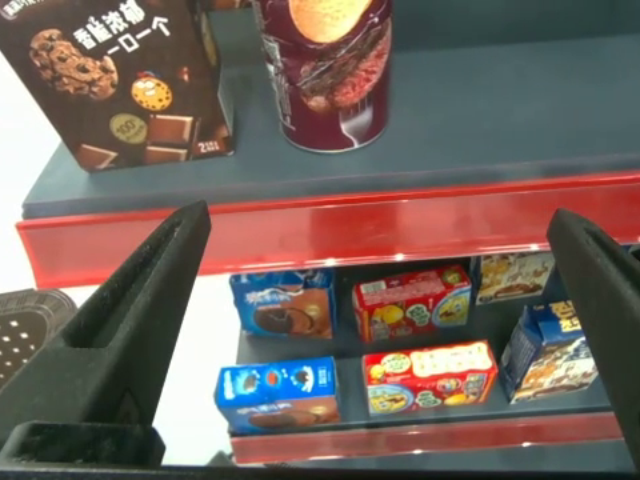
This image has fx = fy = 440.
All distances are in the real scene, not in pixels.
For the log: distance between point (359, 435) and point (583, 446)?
29.2 centimetres
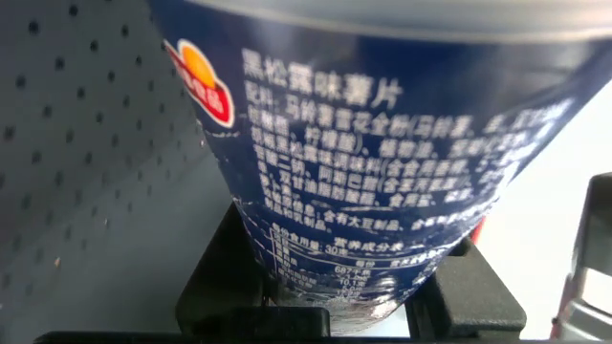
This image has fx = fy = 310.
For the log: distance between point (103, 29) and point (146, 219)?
17.4 centimetres
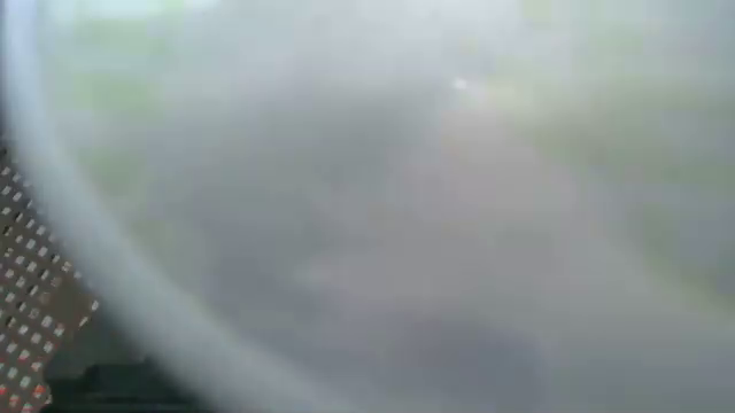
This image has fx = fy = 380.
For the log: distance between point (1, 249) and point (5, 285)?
2.5 centimetres
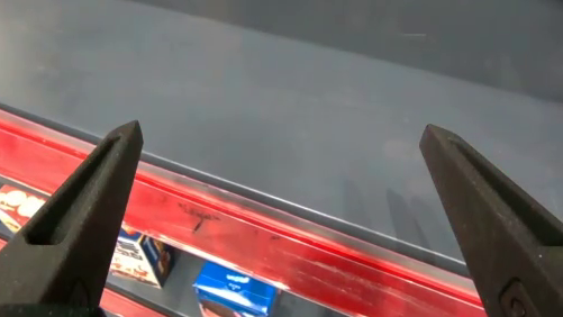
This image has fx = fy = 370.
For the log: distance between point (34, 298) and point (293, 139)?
16.2 centimetres
